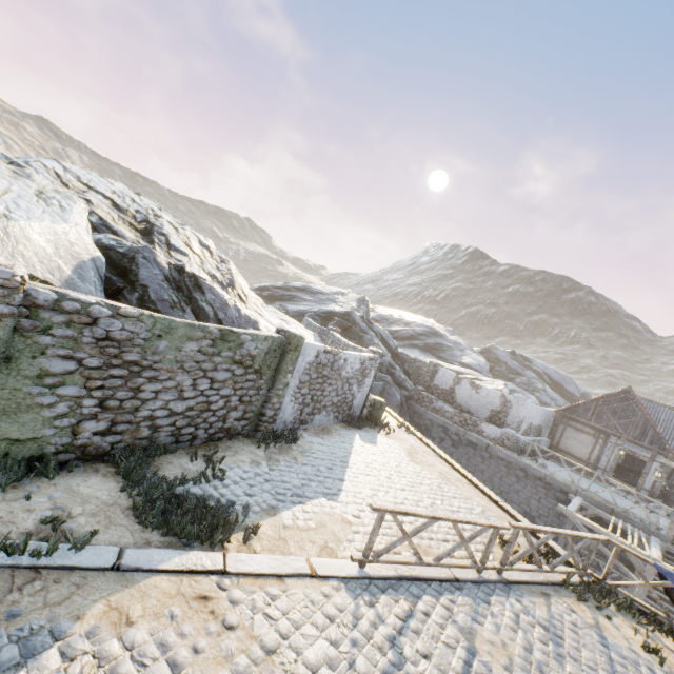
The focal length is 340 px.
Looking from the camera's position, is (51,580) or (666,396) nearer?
(51,580)

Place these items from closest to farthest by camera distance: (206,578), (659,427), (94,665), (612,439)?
(94,665)
(206,578)
(612,439)
(659,427)

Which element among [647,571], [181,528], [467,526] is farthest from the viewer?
[647,571]

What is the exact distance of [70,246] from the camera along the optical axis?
764 cm

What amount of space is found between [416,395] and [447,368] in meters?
7.45

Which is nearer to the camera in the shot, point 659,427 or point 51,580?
point 51,580

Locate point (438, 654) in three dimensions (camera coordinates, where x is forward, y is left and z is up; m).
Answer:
(4.94, -1.49, -4.66)

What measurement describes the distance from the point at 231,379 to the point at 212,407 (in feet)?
2.56

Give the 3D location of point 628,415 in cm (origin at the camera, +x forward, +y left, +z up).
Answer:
(2048, -1770, -477)

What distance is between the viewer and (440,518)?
20.9 ft

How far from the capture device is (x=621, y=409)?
816 inches

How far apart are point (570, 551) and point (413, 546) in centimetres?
468

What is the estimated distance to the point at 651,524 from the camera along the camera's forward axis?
15.3 m

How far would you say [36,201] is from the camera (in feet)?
24.4

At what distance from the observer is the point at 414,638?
5.05 metres

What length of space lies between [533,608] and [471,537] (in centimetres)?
182

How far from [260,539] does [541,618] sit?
5.65 meters

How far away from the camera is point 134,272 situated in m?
9.29

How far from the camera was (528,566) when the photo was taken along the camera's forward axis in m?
7.68

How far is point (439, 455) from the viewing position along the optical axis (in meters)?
14.1

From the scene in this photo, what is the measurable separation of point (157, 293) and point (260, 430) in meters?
4.75

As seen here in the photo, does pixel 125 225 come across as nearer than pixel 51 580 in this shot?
No

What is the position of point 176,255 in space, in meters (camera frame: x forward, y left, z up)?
(13.89, 6.62, 3.36)
